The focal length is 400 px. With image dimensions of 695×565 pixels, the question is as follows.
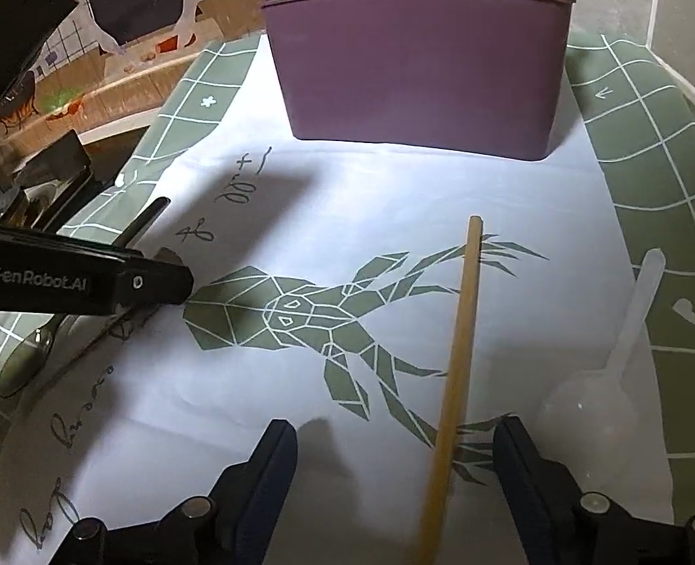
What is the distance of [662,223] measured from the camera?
0.165 metres

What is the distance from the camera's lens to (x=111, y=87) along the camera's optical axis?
435 mm

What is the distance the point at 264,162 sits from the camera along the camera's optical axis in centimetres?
26.2

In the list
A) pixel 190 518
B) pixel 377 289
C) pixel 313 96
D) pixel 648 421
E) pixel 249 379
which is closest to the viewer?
pixel 190 518

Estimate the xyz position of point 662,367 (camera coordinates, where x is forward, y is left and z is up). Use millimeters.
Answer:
(117, -120, -30)

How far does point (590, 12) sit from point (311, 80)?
0.863 ft

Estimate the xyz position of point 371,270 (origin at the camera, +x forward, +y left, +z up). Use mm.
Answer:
(176, -10, 5)

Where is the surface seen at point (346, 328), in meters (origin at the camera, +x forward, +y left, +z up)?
(0.158, 0.000, -0.018)

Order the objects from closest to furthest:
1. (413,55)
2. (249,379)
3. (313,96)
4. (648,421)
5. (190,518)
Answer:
(190,518) < (648,421) < (249,379) < (413,55) < (313,96)

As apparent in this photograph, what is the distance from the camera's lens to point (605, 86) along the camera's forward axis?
0.236 meters

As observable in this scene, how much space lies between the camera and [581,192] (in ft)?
0.636

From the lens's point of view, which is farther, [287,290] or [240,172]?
[240,172]

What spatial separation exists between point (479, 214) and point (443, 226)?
2.1 centimetres

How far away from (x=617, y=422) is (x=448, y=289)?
0.085m

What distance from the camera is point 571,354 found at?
0.131 m

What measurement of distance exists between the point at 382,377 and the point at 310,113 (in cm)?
19.4

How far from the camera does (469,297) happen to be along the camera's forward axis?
0.158 metres

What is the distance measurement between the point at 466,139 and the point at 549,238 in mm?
89

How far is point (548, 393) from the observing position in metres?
0.123

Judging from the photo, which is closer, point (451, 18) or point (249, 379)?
point (249, 379)

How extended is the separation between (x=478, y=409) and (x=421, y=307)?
0.049 m

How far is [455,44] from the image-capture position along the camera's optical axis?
0.608 ft

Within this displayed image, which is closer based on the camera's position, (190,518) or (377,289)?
(190,518)
